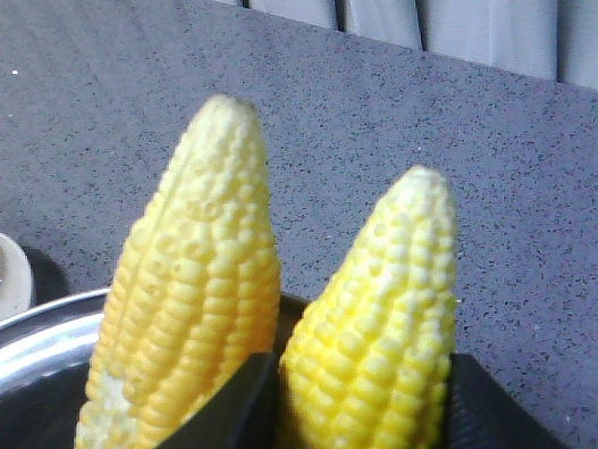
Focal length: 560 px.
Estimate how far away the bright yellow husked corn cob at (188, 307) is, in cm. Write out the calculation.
True size: about 3.5 cm
Endpoints: (112, 287), (274, 330)
Size in the image = sqrt((274 - 112)^2 + (330 - 287)^2) = 168 px
Distance from the camera = focal length * true size / size in the image = 560 * 3.5 / 168 = 11.7 cm
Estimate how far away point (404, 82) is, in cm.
45.2
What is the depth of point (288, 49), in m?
0.523
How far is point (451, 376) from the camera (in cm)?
10.9
